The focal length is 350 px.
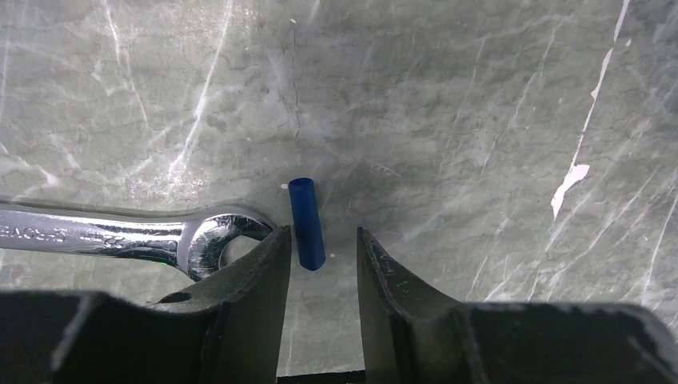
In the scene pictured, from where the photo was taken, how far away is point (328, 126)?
5.94 inches

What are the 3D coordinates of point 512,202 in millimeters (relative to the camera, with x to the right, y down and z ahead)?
(93, 4, 183)

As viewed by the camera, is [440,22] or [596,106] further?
[596,106]

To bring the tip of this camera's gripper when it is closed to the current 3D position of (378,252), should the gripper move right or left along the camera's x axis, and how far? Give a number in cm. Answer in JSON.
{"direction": "right", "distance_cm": 1.9}

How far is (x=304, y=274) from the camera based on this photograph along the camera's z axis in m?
0.18

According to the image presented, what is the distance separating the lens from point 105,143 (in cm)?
13.8

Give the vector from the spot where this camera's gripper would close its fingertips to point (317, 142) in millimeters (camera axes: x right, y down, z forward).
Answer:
(-3, -40, 3)

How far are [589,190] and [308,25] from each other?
0.17 m

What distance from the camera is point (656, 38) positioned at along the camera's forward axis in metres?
0.16

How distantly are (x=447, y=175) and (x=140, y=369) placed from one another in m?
0.15

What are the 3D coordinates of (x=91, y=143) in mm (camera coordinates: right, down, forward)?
(-99, -20, 137)

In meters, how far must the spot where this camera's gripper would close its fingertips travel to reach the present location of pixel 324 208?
0.02

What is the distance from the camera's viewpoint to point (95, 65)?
0.417 ft

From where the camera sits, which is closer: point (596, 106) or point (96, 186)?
point (96, 186)

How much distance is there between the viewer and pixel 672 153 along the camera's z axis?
190 millimetres

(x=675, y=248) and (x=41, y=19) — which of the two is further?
(x=675, y=248)

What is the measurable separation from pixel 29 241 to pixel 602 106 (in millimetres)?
270

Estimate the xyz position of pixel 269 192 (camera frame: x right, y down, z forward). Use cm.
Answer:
(-3.1, -0.1, 15.7)

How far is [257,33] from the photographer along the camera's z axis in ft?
0.44

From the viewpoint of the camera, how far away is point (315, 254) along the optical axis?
159 millimetres

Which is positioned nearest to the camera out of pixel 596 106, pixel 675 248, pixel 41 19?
pixel 41 19

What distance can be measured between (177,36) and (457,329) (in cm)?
14.0

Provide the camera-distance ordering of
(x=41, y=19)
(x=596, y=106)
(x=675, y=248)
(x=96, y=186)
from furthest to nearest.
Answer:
(x=675, y=248)
(x=596, y=106)
(x=96, y=186)
(x=41, y=19)

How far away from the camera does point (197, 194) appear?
152 millimetres

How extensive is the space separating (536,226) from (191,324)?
0.19 meters

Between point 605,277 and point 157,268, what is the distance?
0.856ft

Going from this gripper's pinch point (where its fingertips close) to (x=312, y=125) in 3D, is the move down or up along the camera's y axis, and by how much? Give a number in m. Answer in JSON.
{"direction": "up", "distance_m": 0.047}
